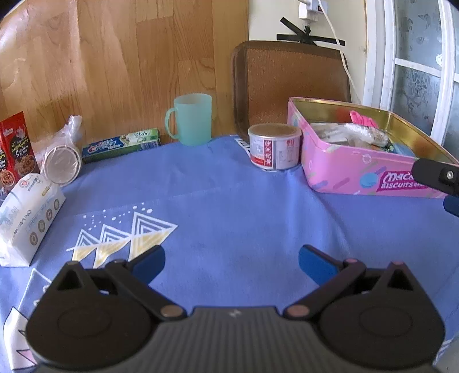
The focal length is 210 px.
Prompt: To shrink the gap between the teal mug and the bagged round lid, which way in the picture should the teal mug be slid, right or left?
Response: Left

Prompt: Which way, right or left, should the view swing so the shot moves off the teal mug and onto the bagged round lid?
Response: Left

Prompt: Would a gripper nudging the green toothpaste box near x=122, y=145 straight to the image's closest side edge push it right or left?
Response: Left

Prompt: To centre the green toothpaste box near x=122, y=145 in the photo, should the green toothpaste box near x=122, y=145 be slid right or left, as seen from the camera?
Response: Right

